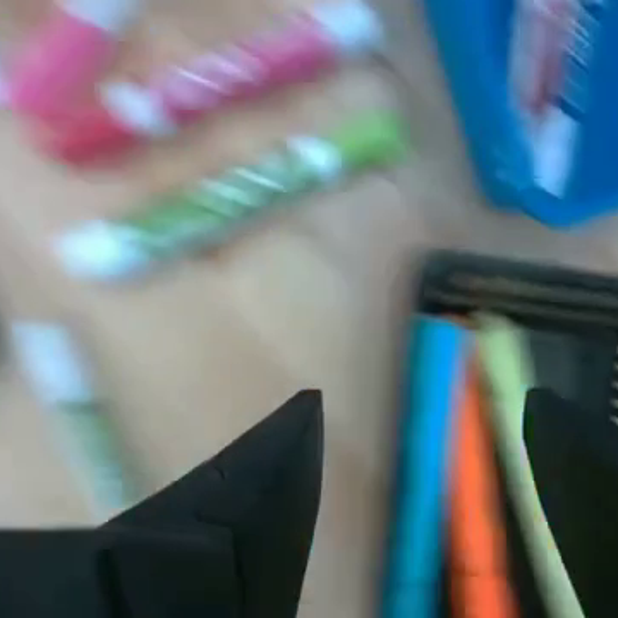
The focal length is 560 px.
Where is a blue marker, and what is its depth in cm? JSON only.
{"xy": [412, 572], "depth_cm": 19.2}
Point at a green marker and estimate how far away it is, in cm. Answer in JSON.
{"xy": [112, 249], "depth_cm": 18.5}
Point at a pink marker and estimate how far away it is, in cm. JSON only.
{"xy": [332, 33], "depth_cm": 19.7}
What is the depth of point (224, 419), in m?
0.20
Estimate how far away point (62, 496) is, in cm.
19.3
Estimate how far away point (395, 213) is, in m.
0.21
